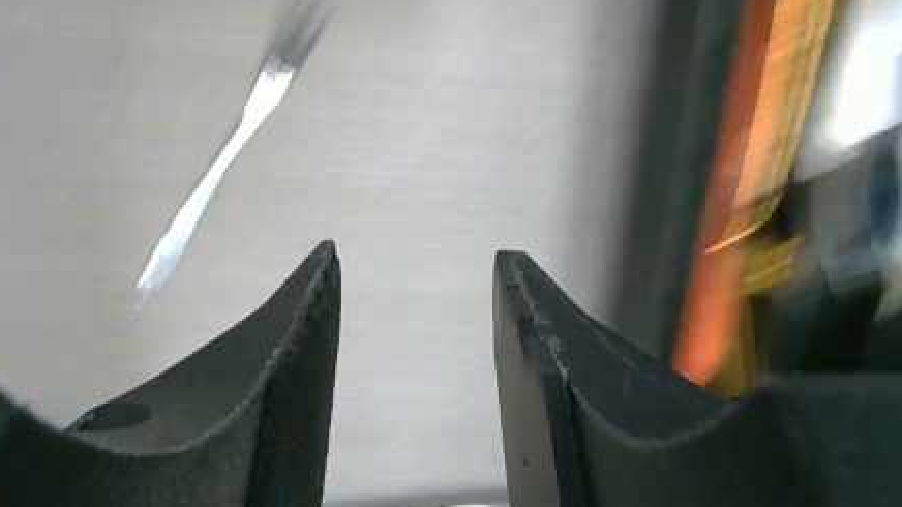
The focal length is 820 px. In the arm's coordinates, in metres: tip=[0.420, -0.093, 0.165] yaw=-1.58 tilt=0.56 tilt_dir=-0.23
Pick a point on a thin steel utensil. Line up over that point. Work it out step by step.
Thin steel utensil: pixel (305, 15)
Where the gripper would land: (372, 80)
Error right in the image ~ -0.022 m
Error up in the image ~ 0.023 m
Image right, in the arm's axes = (cos(yaw), sin(yaw)) = (cos(-1.58), sin(-1.58)) = (-0.009, -1.000)
Image up, in the arm's axes = (-sin(yaw), cos(yaw)) = (1.000, -0.009)
Move = error right * image right + error up * image up = -0.022 * (-0.009, -1.000) + 0.023 * (1.000, -0.009) = (0.023, 0.022) m
New position = tip + move = (0.420, -0.093) + (0.023, 0.022) = (0.443, -0.071) m
Length of the move = sqrt(0.023**2 + 0.022**2) = 0.032 m
Lined up before moving (within 0.02 m)? 0.032 >= 0.02, so no
